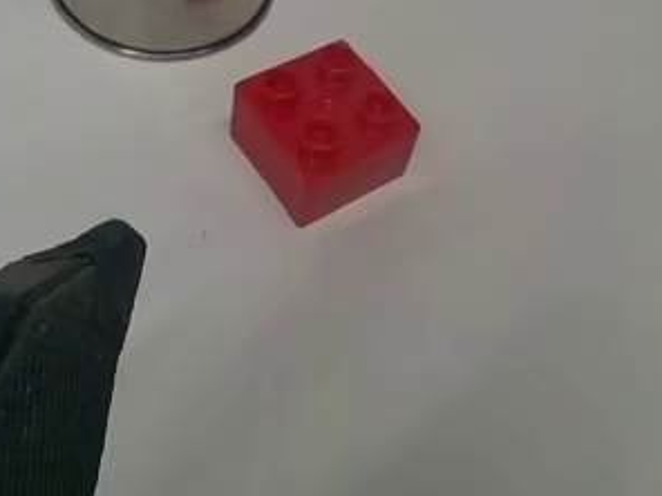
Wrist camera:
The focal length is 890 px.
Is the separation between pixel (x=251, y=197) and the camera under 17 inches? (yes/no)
Yes.
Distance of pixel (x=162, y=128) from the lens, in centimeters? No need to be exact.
Pixel (x=162, y=128) appears at a camera distance of 23 centimeters.
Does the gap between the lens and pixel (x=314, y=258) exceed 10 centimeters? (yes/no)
Yes.
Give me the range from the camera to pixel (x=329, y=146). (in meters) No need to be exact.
From where the picture was taken, pixel (x=329, y=146) is about 0.21 meters away.
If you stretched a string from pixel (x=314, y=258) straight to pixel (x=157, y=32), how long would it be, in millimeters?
The straight-line distance between pixel (x=314, y=258) and pixel (x=157, y=32) is 77 millimeters.
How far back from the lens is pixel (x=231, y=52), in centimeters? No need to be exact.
Pixel (x=231, y=52) is at a depth of 25 centimeters.
